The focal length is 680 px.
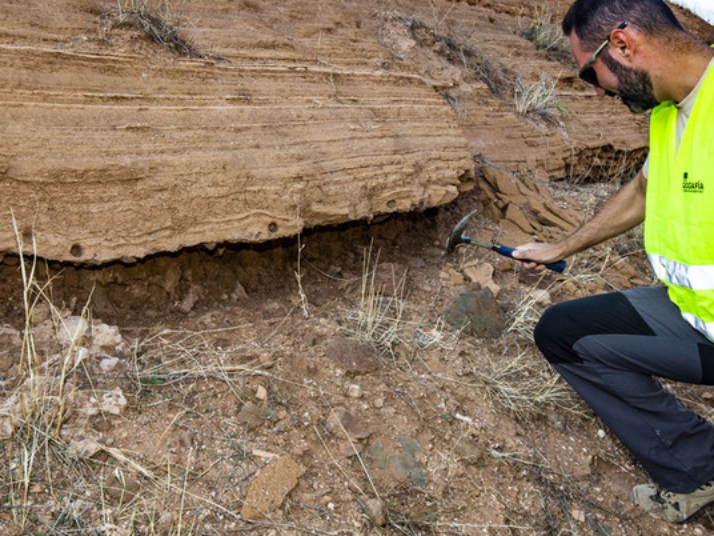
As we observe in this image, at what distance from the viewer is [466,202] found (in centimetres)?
447

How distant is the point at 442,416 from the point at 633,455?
31.6 inches

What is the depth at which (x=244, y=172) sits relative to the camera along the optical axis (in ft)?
10.1

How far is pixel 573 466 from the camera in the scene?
9.26 feet

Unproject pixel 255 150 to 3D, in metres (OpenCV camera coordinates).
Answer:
(-0.49, -0.56, 3.19)

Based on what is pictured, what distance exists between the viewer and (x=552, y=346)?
9.45ft

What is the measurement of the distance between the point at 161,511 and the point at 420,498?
0.88m

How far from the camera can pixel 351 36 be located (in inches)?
170

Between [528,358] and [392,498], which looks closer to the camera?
[392,498]

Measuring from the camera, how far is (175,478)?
6.95ft

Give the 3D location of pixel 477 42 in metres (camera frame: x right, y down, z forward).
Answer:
(1.05, -2.00, 6.08)

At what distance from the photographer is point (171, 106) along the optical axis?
3052 millimetres

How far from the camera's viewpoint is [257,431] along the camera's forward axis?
2391 mm

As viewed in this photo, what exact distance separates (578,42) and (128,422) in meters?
2.05

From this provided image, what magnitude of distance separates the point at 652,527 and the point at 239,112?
2.47 m

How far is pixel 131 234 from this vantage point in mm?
2727

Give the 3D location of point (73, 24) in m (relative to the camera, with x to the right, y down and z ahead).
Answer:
(-1.30, -1.12, 3.00)

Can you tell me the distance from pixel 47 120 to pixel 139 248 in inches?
24.8

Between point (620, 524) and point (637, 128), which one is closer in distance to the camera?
point (620, 524)

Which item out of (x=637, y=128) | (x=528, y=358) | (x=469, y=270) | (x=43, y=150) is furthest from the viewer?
(x=637, y=128)

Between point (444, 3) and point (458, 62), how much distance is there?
121 centimetres

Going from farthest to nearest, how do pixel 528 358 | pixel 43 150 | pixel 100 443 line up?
pixel 528 358 → pixel 43 150 → pixel 100 443

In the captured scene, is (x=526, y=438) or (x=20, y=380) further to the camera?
(x=526, y=438)
